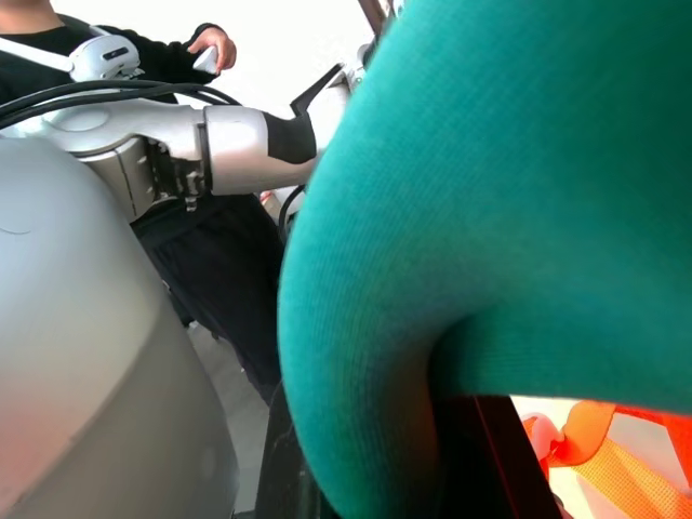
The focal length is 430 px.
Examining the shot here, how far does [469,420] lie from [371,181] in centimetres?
3.9

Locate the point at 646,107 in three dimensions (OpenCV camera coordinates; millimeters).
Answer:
(32, -16, 44)

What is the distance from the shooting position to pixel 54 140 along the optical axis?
0.818ft

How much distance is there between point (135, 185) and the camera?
27.9 cm

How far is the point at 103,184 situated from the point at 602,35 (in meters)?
0.27

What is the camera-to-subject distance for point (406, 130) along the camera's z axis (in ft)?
0.15

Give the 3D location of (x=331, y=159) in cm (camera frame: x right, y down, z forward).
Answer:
(-0.1, -1.2, 5.0)

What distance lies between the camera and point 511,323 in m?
0.06

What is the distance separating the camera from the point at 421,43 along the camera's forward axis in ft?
0.15

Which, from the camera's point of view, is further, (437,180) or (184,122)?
(184,122)

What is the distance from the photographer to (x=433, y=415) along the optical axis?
0.205 feet

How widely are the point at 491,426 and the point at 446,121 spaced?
0.04 meters

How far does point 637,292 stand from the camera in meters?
0.05

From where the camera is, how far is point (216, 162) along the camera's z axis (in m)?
0.31

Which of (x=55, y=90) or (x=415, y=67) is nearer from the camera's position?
(x=415, y=67)

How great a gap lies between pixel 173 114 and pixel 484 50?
295mm

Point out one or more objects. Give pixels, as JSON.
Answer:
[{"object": "teal strap", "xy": [487, 217]}]
